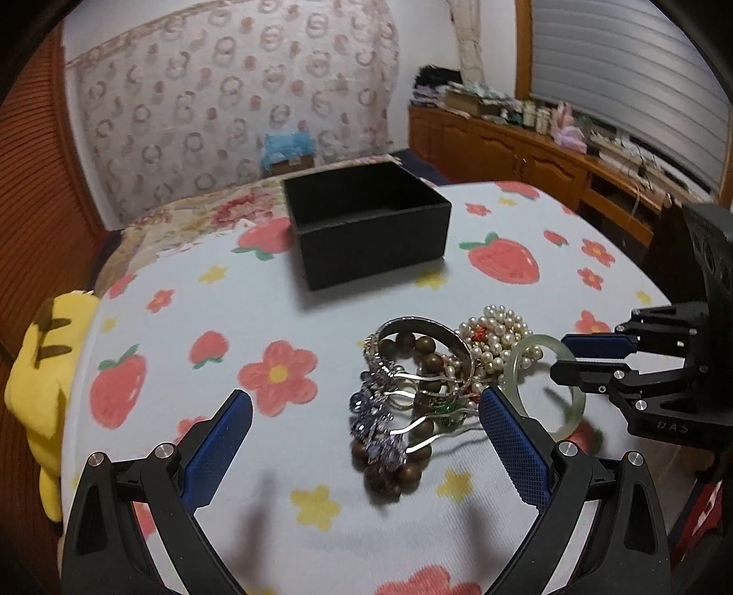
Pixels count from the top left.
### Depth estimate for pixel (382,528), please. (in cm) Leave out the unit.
11.2

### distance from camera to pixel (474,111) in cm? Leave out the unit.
128.9

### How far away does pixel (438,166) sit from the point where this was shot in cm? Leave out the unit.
184.0

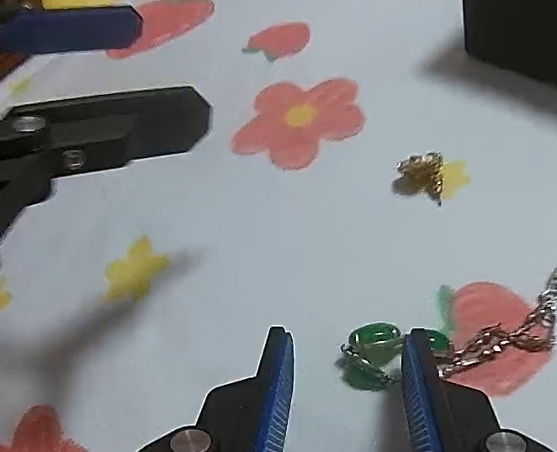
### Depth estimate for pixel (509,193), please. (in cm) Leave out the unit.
15.7

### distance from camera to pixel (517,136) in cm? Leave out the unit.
17.1

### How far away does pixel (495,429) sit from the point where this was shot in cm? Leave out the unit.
7.9

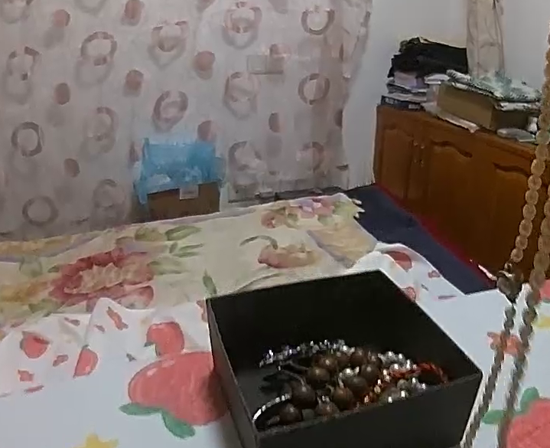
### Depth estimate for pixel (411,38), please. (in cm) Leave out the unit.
221.3

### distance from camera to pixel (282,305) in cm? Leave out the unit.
31.9

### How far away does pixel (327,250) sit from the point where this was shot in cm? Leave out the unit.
119.9

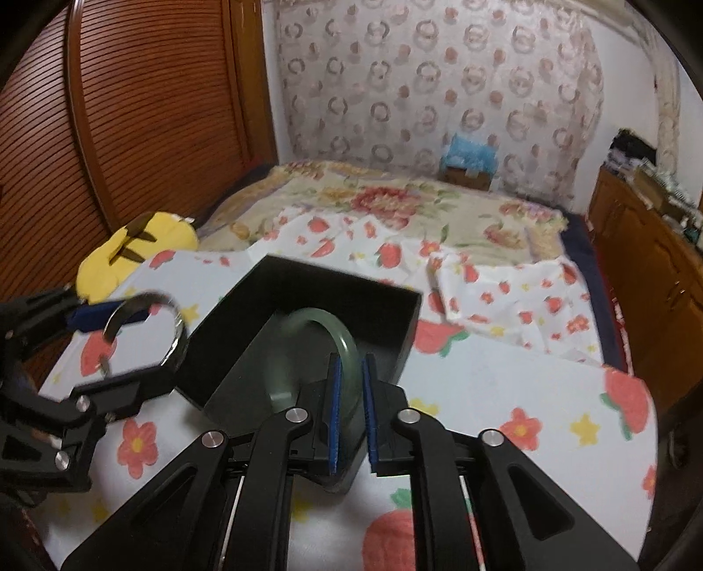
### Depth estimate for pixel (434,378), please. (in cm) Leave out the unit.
18.7

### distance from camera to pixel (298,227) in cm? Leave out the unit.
79.7

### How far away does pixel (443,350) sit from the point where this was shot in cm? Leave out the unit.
20.4

